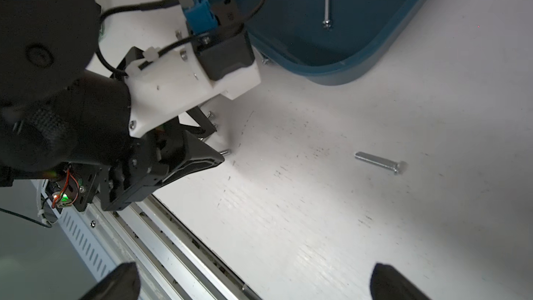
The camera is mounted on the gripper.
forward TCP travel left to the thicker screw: 10.8 cm
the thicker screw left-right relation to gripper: Right
